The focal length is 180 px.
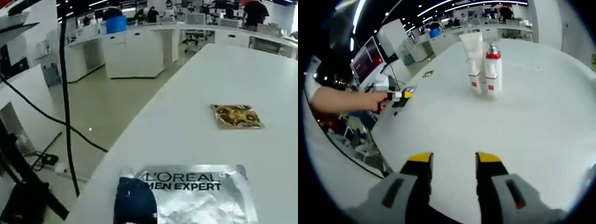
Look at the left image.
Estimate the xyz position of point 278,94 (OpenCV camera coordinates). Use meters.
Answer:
(0.249, -0.051, 0.293)

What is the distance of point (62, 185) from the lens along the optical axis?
1.118 meters

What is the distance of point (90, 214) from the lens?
5.36 inches

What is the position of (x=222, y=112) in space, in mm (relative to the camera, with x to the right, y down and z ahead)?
(105, -3, 245)

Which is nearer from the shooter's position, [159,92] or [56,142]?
[159,92]

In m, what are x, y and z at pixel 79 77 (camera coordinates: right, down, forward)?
(-1.394, -0.742, 3.380)

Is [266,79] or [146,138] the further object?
[266,79]

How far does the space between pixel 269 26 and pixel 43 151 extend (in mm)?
3629

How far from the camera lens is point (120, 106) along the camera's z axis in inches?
77.78

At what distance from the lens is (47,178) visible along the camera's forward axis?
121.3 cm

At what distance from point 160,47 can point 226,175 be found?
253.9 cm

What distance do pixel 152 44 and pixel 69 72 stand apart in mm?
1786

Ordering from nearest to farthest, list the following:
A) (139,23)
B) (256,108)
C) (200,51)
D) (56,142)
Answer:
1. (256,108)
2. (200,51)
3. (56,142)
4. (139,23)

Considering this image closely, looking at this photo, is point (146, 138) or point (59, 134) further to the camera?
point (59, 134)

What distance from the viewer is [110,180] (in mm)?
166

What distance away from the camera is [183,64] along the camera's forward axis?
10.054 feet

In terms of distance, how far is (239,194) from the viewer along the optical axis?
0.127 meters

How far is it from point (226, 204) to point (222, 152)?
64 mm

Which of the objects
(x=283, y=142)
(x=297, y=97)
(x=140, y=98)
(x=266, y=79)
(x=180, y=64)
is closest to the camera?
(x=283, y=142)

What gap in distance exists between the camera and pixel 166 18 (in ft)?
15.393

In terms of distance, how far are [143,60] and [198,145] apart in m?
2.466

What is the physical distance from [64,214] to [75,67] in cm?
327.1

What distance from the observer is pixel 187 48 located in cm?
408.2
